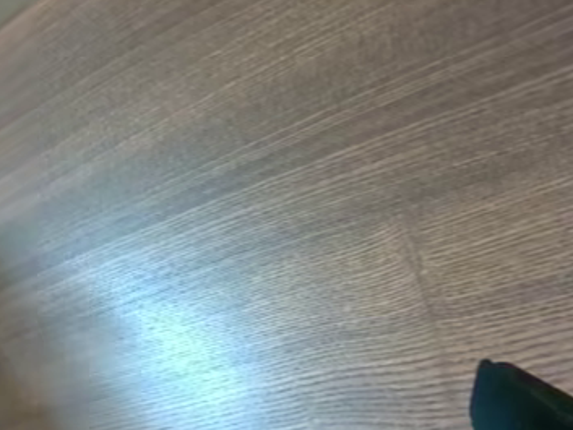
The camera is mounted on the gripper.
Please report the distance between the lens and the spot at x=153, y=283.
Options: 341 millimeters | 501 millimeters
341 millimeters
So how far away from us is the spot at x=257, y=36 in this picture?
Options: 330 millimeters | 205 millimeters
330 millimeters
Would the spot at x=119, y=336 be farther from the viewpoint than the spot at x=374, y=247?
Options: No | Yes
Yes
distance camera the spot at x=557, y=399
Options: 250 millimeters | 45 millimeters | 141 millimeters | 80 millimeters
80 millimeters
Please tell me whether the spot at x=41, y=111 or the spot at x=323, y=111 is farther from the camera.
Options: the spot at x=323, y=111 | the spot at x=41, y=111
the spot at x=41, y=111
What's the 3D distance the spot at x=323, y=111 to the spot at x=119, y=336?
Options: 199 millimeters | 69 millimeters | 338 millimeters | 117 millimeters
199 millimeters
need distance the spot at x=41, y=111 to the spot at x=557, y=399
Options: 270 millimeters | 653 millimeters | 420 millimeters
420 millimeters
